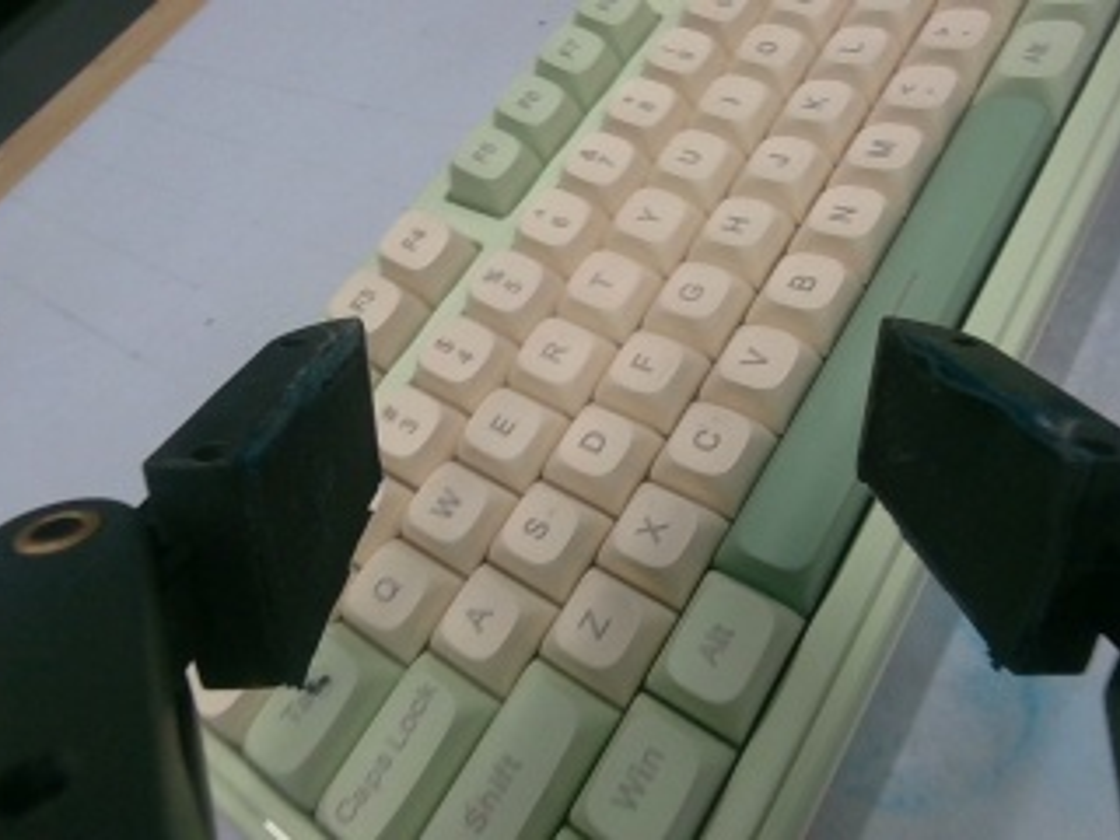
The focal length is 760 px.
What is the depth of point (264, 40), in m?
0.329
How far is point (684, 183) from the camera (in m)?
0.168
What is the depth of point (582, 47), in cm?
19.2
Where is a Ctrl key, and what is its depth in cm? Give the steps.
Position in the image: (407, 757)
Opposite edges: (364, 733), (446, 787)
Size in pixels = √((446 - 364)² + (787 - 733)²) = 98 px
True size ≈ 1.6 cm
Depth = focal length · true size / size in pixels = 760 · 1.6 / 98 = 12.4 cm
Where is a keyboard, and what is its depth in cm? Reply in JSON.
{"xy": [757, 173], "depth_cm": 16.3}
